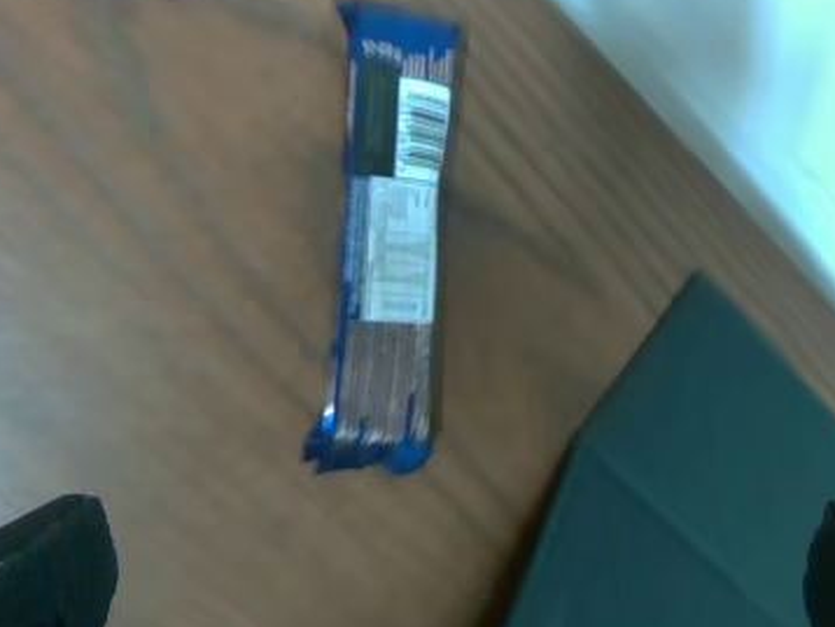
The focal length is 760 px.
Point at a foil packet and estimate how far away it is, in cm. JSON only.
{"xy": [379, 423], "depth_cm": 21.9}
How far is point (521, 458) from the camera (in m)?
0.255
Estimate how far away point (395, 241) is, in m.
0.220
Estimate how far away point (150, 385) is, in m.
0.216
